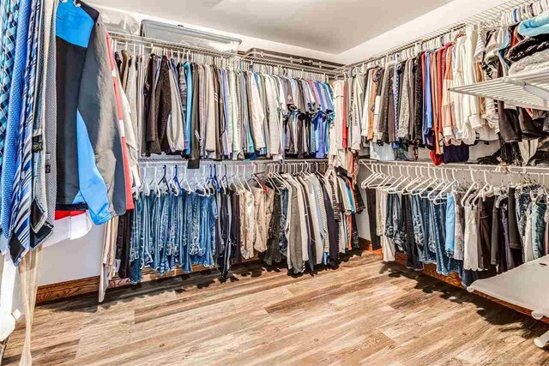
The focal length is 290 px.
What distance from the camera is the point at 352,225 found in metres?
3.18

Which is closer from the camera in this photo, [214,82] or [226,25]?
[214,82]

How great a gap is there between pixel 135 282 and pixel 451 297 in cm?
253

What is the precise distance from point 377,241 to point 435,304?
2.70 ft

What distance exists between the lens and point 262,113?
2.63 meters

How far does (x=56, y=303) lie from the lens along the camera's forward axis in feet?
7.61

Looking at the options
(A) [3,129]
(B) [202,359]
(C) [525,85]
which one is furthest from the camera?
(B) [202,359]

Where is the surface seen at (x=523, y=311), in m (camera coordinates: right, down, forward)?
(1.71, 0.88, 2.02)

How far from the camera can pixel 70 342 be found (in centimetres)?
183

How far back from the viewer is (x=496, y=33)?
1795mm

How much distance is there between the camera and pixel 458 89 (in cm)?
110

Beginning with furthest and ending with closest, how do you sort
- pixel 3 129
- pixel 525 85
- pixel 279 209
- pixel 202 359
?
pixel 279 209 > pixel 202 359 > pixel 525 85 > pixel 3 129

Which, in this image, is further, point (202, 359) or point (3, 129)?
point (202, 359)

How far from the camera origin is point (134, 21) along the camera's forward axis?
244 cm

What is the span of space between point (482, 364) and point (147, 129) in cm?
256

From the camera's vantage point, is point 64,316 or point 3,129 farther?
point 64,316

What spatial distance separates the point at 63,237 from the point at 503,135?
91.9 inches

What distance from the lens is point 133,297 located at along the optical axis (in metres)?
2.42

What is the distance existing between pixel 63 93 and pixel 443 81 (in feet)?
7.45

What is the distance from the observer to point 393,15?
2.80m

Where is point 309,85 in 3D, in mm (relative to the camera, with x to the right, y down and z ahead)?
(349, -983, 2961)

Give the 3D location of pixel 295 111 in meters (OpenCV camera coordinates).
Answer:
(0.20, -0.69, 2.82)

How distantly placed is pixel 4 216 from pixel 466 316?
2.56 m
